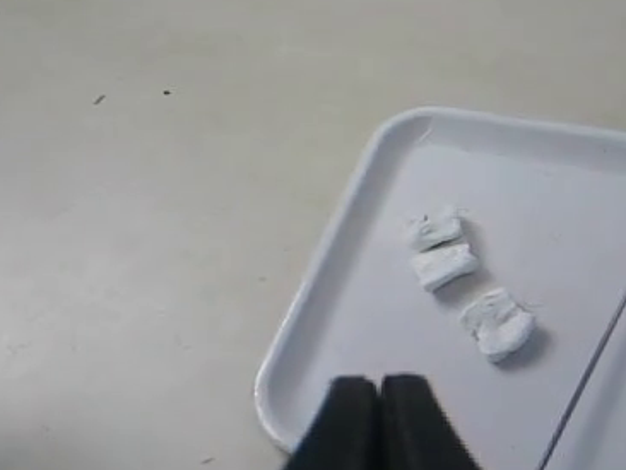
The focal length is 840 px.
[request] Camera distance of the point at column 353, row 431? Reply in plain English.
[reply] In this image, the depth of the point at column 353, row 431 is roughly 9.8 cm.
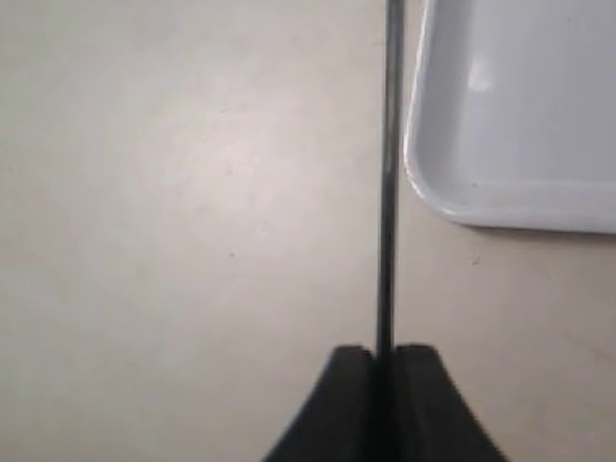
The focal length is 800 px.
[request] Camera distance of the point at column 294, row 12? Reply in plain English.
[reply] In this image, the depth of the point at column 294, row 12 is roughly 36.7 cm.
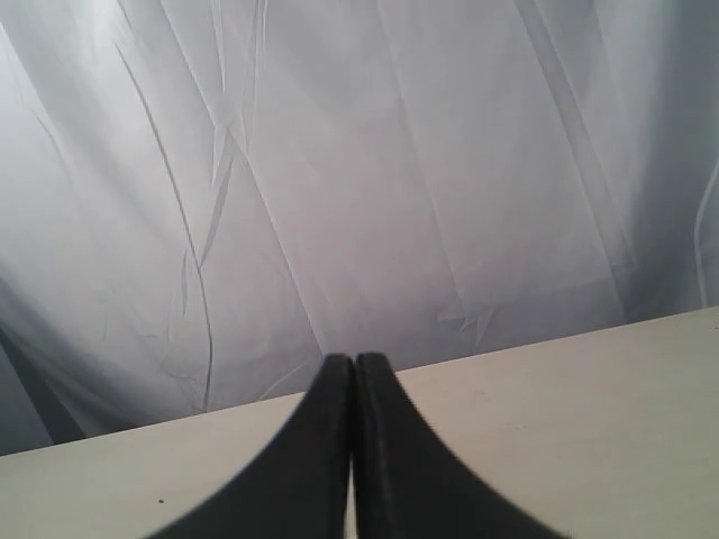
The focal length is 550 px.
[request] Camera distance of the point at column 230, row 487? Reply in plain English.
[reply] In this image, the depth of the point at column 230, row 487 is roughly 6.9 cm.
